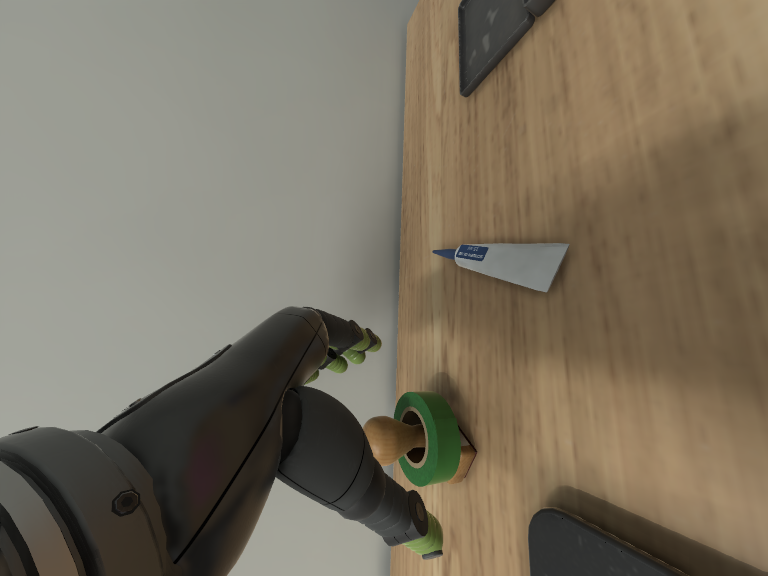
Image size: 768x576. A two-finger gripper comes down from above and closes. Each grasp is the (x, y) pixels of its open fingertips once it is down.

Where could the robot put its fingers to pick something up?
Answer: [[497, 294], [516, 227]]

